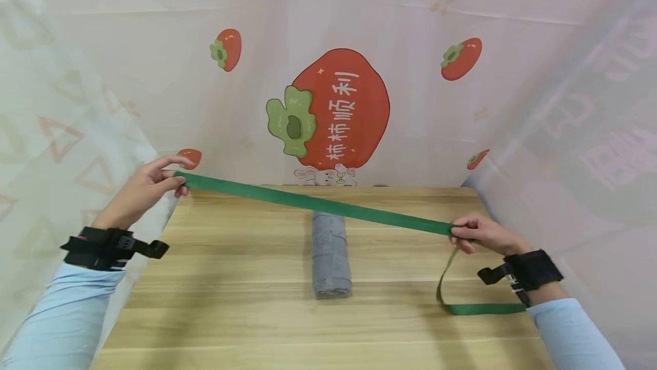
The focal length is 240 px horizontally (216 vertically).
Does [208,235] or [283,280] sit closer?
[283,280]

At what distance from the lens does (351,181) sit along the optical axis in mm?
834

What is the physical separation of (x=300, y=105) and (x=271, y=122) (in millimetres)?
104

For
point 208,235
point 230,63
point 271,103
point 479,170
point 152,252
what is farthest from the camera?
point 479,170

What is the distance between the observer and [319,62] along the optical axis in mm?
507

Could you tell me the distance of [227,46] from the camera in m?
0.445

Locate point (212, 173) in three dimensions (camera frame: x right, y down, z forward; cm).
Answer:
(-36.7, -3.7, 72.5)

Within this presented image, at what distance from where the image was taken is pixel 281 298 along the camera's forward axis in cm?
58.6

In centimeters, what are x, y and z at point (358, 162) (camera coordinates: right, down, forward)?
(7.6, -7.8, 75.9)

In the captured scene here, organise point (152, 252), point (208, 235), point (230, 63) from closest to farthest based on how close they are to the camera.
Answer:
1. point (152, 252)
2. point (230, 63)
3. point (208, 235)

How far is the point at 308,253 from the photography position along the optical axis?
66.4 centimetres

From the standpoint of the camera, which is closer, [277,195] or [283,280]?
[277,195]

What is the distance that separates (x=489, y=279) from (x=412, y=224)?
18.2 centimetres

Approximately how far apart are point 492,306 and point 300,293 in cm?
46.4

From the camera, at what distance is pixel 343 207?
1.367 ft

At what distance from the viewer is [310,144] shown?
0.698m

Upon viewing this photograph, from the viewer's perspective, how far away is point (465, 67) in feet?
1.678

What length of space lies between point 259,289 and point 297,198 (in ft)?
1.137

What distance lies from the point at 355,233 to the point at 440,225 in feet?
1.031

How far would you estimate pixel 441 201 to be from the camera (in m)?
0.837

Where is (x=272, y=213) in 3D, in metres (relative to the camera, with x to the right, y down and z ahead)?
(-0.194, 0.099, 0.757)

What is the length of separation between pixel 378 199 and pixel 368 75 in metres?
0.445

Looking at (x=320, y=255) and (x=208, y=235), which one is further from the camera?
(x=208, y=235)
